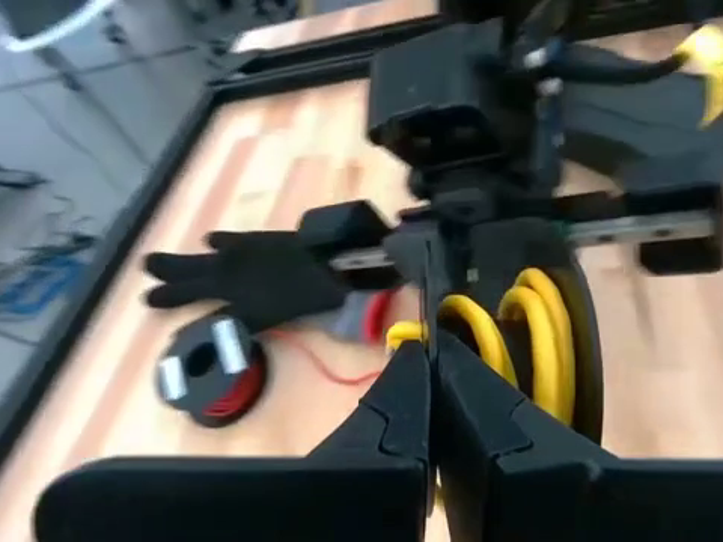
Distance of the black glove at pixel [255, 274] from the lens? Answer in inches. 14.9 inches
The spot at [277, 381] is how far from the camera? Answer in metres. 0.334 metres
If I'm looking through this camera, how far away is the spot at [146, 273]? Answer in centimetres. 40.9 centimetres
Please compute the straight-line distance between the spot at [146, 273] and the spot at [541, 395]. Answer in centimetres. 37.2 centimetres
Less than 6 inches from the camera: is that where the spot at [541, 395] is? yes
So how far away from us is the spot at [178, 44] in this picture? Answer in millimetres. 2944 millimetres
